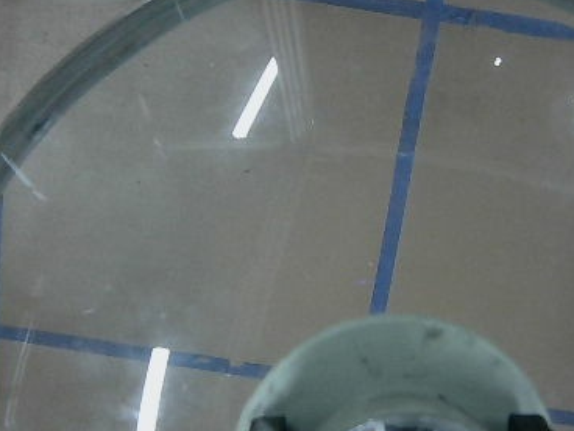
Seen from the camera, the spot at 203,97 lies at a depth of 37.3 centimetres.
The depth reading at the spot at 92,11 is 42.3 centimetres.
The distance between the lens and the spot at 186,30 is 18.8 centimetres.
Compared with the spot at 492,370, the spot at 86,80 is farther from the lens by 3.7 centimetres.
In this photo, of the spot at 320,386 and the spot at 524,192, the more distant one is the spot at 524,192.
